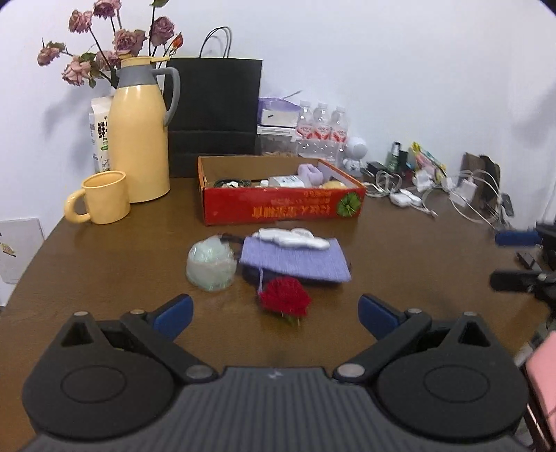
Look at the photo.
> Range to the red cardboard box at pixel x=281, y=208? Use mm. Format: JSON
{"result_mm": 469}
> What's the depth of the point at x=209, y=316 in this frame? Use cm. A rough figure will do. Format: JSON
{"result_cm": 28}
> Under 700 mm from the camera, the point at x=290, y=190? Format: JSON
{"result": true}
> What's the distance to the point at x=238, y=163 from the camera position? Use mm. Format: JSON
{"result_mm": 624}
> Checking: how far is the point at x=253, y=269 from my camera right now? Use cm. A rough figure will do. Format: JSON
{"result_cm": 32}
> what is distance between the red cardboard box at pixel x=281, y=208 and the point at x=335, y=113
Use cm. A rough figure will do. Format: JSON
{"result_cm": 49}
